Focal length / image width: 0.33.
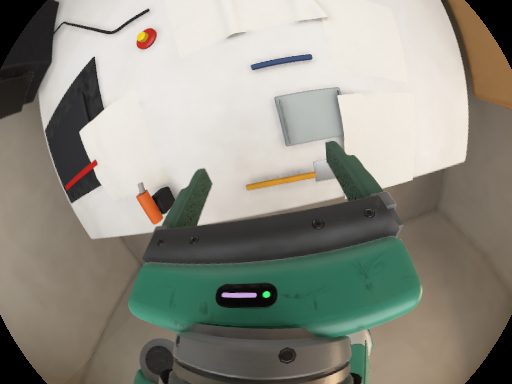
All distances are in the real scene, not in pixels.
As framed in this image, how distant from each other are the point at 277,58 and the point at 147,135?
385 millimetres

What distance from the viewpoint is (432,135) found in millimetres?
324

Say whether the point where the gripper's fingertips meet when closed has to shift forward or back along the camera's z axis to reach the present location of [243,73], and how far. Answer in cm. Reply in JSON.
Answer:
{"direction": "forward", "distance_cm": 16.8}

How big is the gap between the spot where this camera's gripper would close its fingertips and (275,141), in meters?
0.258

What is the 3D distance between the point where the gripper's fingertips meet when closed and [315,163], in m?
0.292

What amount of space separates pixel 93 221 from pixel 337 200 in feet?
5.381

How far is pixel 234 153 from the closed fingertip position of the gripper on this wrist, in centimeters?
27.2

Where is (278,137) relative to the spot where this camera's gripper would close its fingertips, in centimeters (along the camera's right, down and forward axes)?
(4.5, -10.2, 23.3)

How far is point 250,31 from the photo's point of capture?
0.874ft

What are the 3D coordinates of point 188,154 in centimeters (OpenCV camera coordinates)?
(-17.5, -9.7, 41.2)

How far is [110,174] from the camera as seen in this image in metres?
0.427

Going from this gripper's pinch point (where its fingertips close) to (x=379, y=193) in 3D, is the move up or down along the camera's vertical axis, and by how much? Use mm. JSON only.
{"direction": "down", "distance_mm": 26}

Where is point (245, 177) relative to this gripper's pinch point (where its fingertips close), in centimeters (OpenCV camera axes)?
(-3.5, -1.2, 28.4)

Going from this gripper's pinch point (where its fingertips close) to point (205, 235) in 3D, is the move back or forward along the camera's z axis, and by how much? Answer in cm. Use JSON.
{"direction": "back", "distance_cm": 8.2}

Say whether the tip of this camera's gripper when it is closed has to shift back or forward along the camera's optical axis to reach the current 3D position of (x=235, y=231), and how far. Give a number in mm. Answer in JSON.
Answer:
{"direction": "back", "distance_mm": 84}

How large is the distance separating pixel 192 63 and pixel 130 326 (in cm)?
211.9

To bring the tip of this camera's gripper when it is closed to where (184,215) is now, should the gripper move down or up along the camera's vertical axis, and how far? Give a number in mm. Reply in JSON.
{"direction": "down", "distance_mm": 42}

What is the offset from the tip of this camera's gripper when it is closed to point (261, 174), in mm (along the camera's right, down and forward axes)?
(6, -19, 278)

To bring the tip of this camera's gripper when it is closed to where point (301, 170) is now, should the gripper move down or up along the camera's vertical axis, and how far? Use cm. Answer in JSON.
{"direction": "up", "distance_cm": 2.9}

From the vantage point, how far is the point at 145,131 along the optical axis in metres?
0.383
